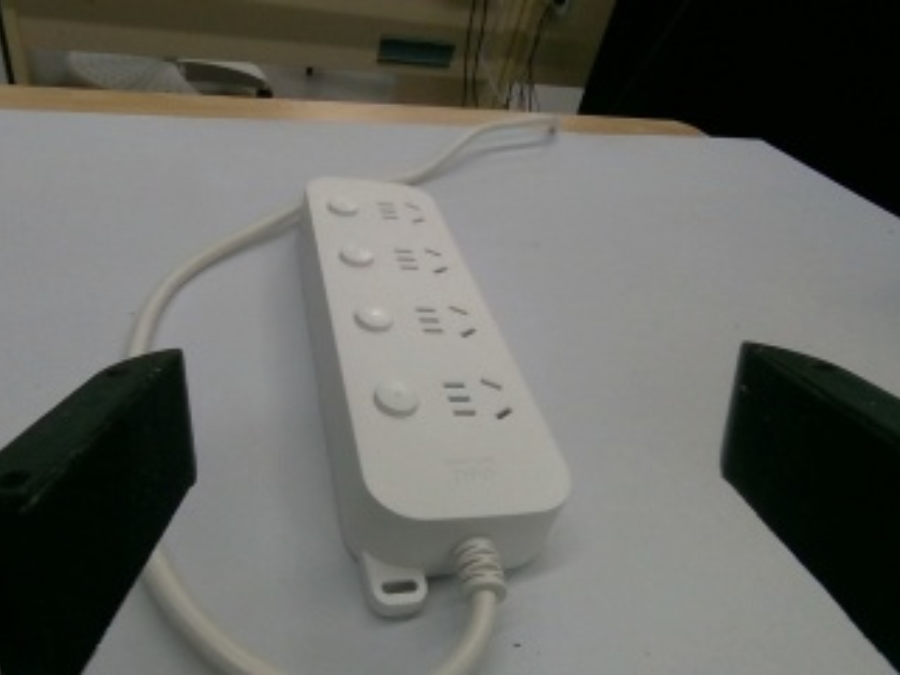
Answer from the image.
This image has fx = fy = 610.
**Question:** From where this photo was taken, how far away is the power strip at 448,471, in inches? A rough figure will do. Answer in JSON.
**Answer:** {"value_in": 7}

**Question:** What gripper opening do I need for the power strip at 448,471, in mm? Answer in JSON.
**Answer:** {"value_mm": 73}

